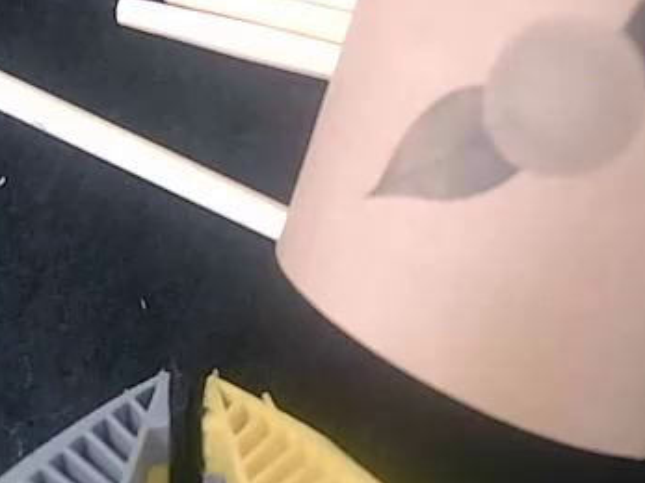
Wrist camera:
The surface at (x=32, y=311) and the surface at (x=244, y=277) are 35 millimetres apart.
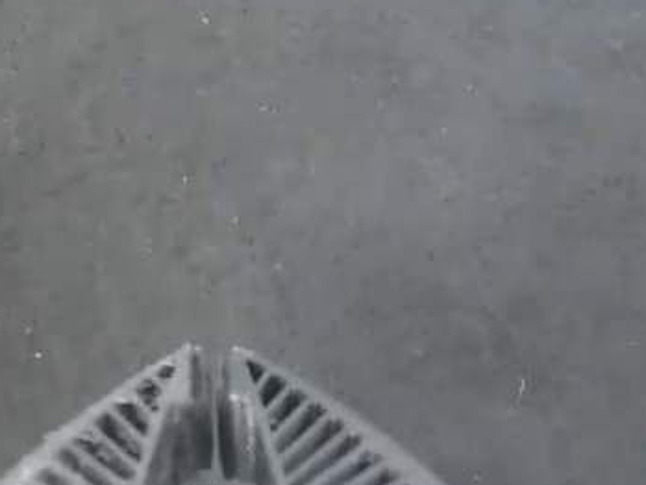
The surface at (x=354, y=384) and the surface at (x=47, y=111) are 95 millimetres apart.
